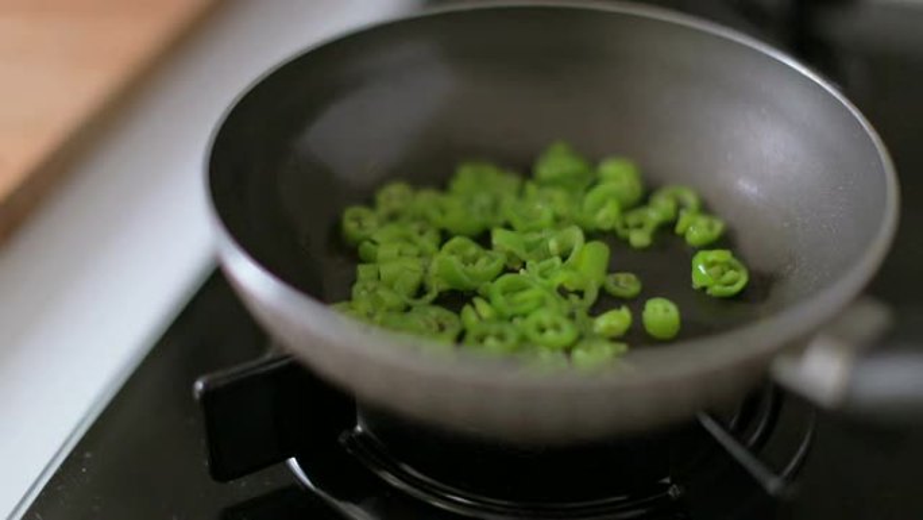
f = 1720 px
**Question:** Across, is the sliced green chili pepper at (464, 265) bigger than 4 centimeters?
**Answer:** No

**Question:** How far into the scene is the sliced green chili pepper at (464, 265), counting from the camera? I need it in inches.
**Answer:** Approximately 24.2 inches

